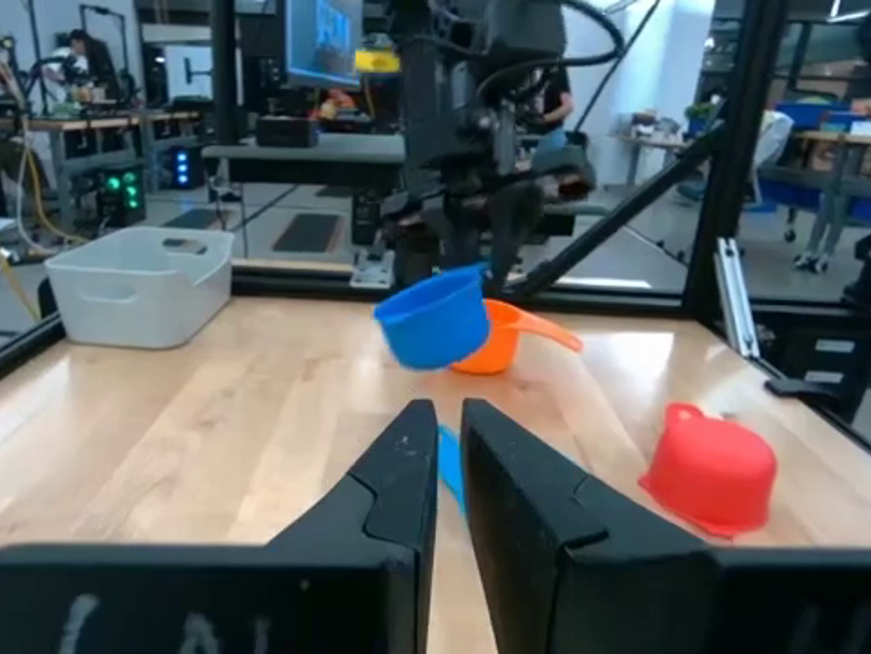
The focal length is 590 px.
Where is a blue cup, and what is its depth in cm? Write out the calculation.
Pixel: (434, 320)
Edges: (391, 345), (482, 300)
Size in the image = √((482 - 391)² + (345 - 300)²) = 102 px
Real size ≈ 7.1 cm
Depth = focal length · real size / size in the image = 590 · 7.1 / 102 = 41.1 cm
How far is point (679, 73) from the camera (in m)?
4.591
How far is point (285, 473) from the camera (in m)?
0.402
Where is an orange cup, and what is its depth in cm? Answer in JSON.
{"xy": [512, 320], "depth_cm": 56.6}
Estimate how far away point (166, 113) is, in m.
4.674
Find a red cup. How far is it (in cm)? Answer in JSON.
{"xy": [708, 480], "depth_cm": 36.1}
